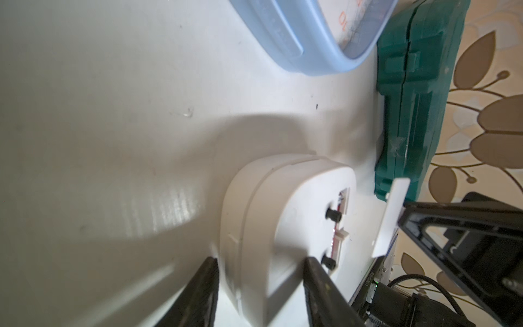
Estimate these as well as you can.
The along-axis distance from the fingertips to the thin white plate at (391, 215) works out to two inches.
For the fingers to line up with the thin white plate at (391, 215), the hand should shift four inches to the right.
